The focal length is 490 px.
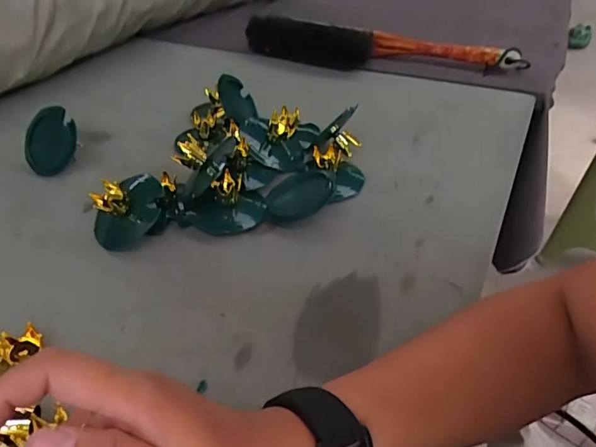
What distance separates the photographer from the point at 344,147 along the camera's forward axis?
0.527m

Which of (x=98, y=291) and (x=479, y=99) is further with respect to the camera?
(x=479, y=99)

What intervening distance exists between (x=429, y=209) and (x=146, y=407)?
351mm

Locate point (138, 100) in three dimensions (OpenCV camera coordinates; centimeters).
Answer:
(-22.0, -17.1, 67.2)

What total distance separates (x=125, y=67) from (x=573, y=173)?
64.43 inches

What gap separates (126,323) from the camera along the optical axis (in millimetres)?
369

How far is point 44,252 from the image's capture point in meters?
0.436

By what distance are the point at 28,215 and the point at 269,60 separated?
0.429 meters

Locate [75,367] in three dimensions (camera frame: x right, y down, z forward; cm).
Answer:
(-8.4, 5.4, 18.3)

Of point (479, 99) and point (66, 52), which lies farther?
point (66, 52)

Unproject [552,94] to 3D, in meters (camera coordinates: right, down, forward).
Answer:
(0.358, -0.181, 0.683)

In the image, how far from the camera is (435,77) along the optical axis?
2.249 ft

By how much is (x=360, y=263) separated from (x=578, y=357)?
175 millimetres

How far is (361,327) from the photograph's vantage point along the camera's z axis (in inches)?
14.14

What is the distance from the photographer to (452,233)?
43.8cm

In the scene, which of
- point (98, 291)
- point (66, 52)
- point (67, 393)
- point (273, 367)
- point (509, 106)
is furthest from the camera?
point (66, 52)

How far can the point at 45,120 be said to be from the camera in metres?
0.532

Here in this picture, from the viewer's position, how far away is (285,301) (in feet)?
1.244

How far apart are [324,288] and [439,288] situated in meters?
0.092

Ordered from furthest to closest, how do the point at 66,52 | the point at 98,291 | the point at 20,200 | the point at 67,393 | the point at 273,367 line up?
the point at 66,52, the point at 20,200, the point at 98,291, the point at 273,367, the point at 67,393

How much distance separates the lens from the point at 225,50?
0.788 m

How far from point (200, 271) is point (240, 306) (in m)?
0.057

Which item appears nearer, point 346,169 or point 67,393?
point 67,393
